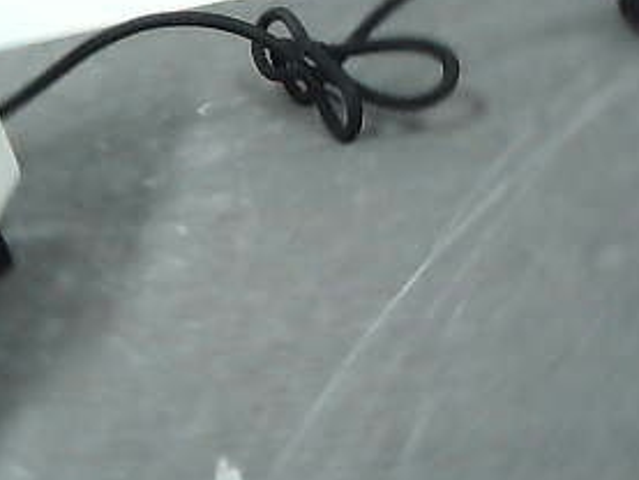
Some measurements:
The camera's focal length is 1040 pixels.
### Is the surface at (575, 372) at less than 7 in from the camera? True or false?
false

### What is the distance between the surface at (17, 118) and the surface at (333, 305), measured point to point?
The 3D distance between the surface at (17, 118) and the surface at (333, 305) comes to 12.6 in.

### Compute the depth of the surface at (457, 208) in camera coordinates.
The depth at the surface at (457, 208) is 16.8 in.

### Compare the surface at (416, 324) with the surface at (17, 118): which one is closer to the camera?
Of the two, the surface at (416, 324) and the surface at (17, 118), the one nearest the camera is the surface at (416, 324).

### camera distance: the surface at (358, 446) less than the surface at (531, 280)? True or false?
true

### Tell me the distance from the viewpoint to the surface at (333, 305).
The range from the camera to the surface at (333, 305) is 15.2 in.

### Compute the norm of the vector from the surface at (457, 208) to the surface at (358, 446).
Measured in 3D, the distance from the surface at (457, 208) to the surface at (358, 446) is 5.6 in.

